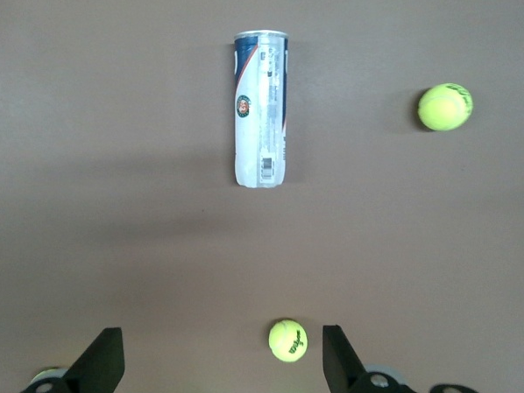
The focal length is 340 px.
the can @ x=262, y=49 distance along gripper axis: 0.30 meters.
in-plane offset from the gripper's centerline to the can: 0.04 meters to the right, then 0.23 meters up.
